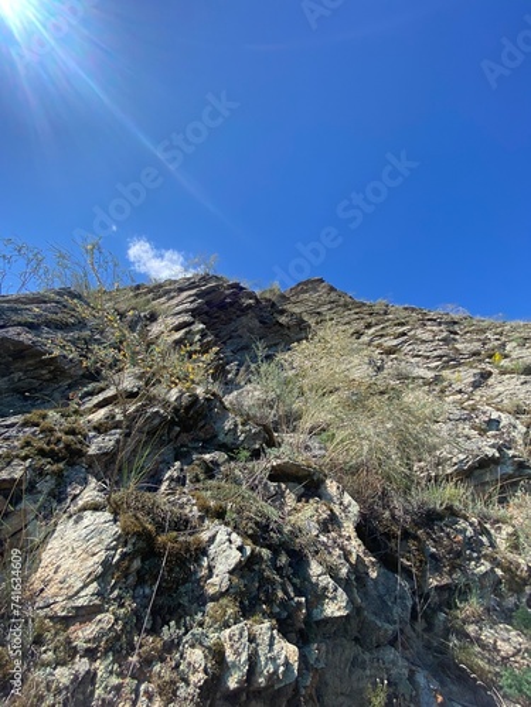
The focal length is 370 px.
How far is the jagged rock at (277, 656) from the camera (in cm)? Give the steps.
Edge pixels: (270, 622), (270, 688)
Physical size ≈ 32.6 cm
Size in the image = 688 - 622 = 66 px
Depth = focal length · physical size / size in the image = 370 · 32.6 / 66 = 182.8 cm
